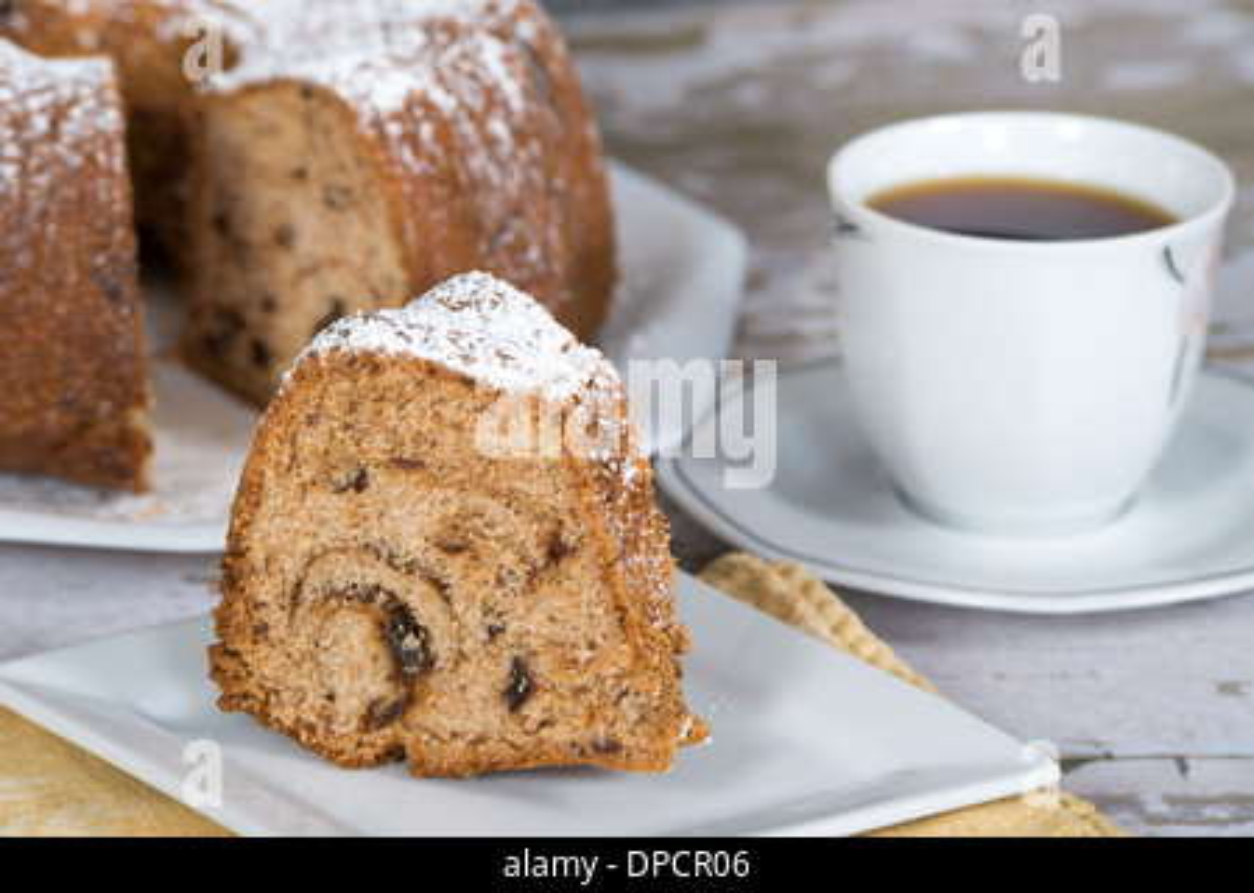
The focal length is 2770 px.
depth from camera for the white ceramic coffee cup
I need it in cm. Round it. Just the number.
53
Is the width of the white ceramic coffee cup above 3.5 cm? (yes/no)
yes
